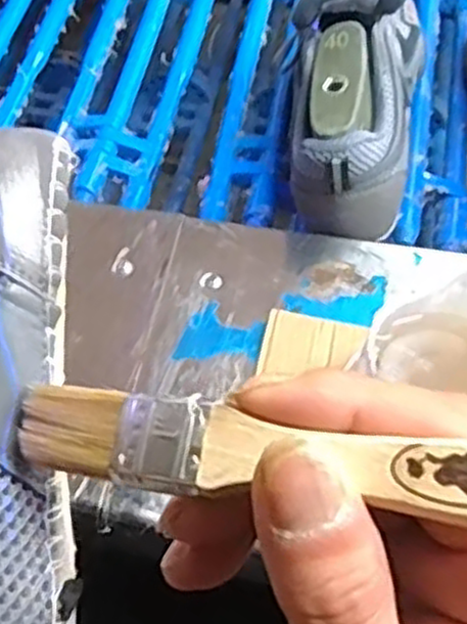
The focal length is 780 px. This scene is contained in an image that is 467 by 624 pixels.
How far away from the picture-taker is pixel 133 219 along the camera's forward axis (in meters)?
0.559

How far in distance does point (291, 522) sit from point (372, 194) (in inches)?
16.07

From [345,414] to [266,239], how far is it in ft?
1.235

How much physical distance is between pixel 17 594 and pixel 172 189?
2.532 ft

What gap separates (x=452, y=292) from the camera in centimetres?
44.6

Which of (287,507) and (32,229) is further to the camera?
(32,229)

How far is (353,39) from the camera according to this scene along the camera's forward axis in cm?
55.3

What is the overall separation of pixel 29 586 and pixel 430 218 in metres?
0.469

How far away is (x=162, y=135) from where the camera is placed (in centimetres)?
66.8

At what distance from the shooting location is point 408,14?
655mm

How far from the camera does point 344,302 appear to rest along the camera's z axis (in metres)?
0.521

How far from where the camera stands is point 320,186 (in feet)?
1.775

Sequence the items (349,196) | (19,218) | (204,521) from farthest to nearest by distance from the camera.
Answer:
(349,196)
(19,218)
(204,521)

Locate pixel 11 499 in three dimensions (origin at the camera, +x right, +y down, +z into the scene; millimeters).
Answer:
(-66, 56, 223)

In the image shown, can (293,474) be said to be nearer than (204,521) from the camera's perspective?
Yes

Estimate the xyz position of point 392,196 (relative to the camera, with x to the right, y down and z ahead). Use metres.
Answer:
(0.111, -0.080, 0.568)

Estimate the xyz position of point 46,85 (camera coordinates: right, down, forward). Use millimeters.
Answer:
(-234, -282, 963)

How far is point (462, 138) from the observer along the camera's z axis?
677 millimetres

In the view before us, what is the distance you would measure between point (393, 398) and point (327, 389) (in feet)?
0.051

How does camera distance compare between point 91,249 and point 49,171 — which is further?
point 91,249

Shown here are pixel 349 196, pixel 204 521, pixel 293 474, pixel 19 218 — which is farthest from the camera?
pixel 349 196

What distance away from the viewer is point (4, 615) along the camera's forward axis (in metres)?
0.212
